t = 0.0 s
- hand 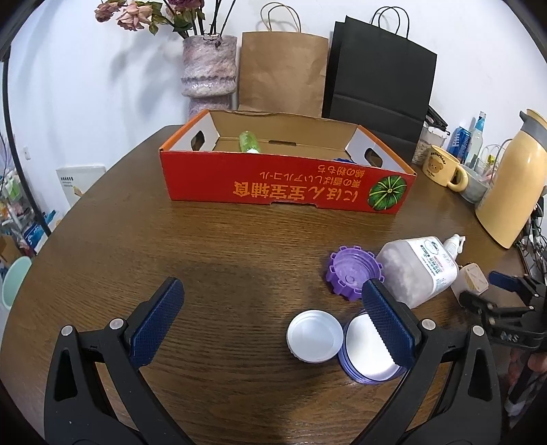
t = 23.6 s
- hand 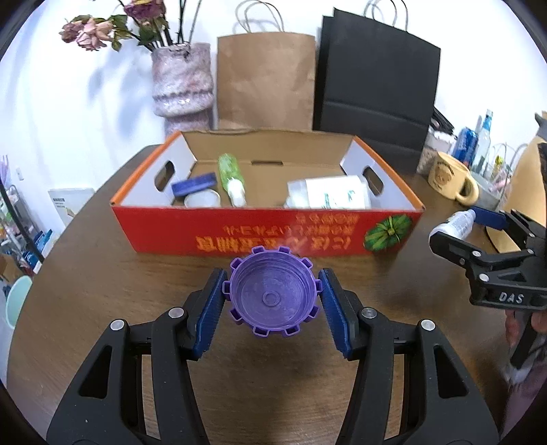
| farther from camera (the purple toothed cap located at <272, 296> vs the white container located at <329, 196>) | The white container. |
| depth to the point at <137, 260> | 19.6 cm. |
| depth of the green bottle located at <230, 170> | 29.0 cm. |
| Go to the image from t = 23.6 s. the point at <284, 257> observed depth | 11.4 cm. |
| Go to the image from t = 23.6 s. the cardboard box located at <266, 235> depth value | 18.8 cm. |
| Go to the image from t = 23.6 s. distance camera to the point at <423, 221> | 27.7 cm. |
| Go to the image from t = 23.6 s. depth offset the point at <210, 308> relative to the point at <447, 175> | -24.7 cm. |
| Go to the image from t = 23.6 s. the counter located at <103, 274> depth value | 17.4 cm. |
